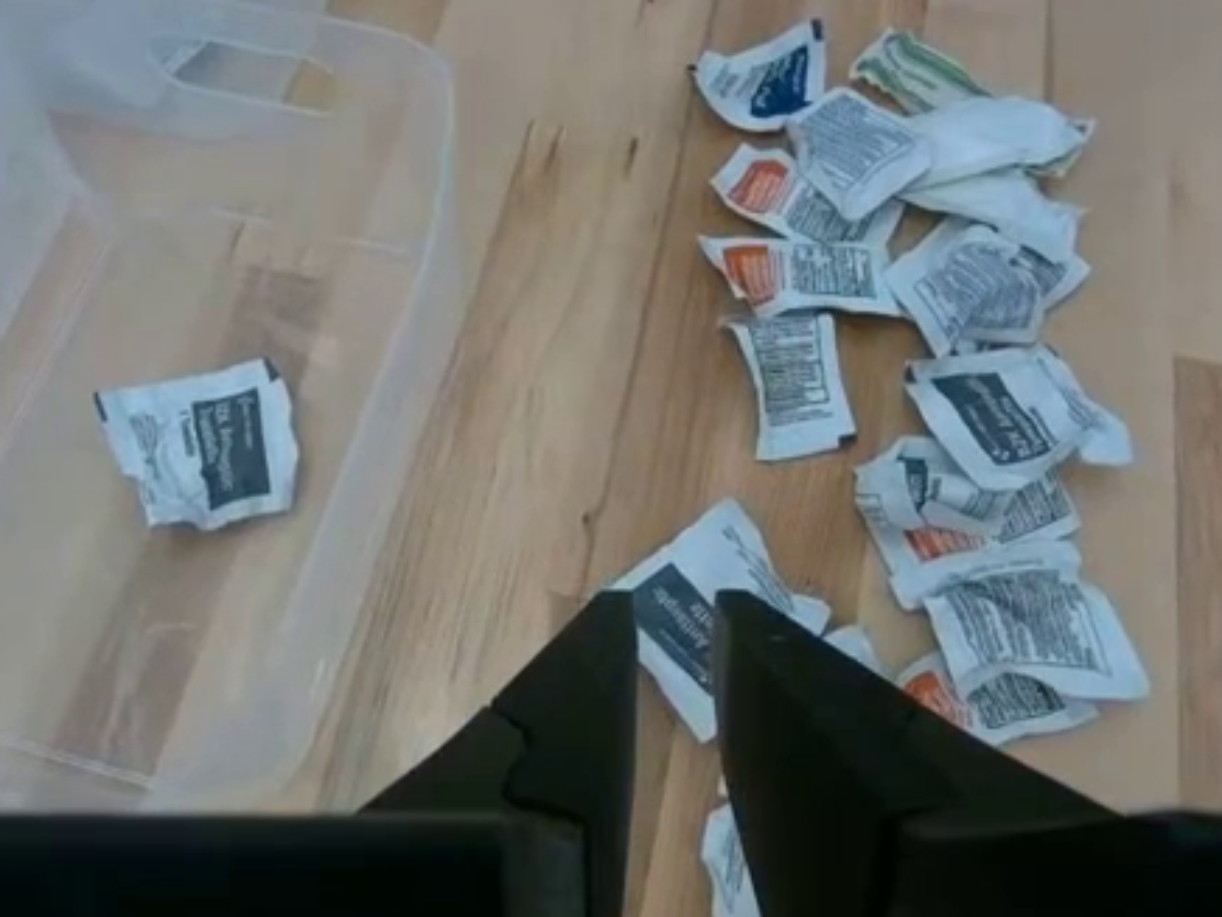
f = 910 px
To pick up the small white packet seen at (200,430), how wide is it across? I need it in m. No need to be exact.
0.05 m
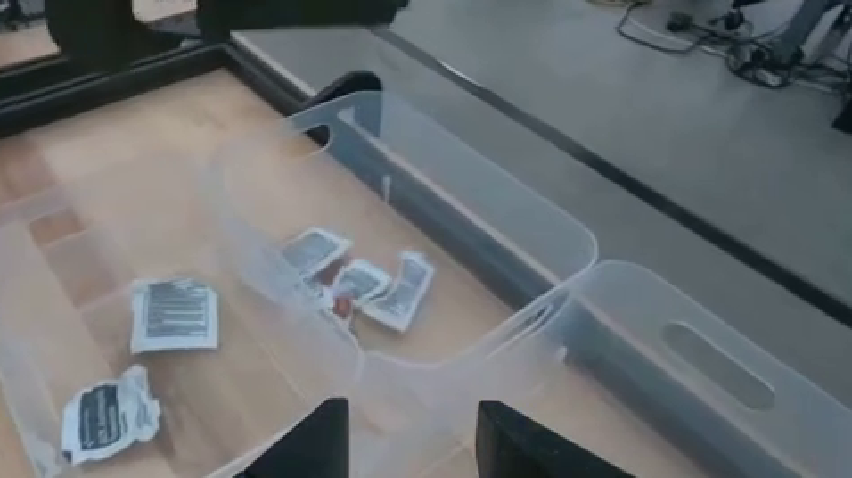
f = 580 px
To pick up the small packet seen at (177,302), how wide is it across? I need it in m. No need to be exact.
0.05 m
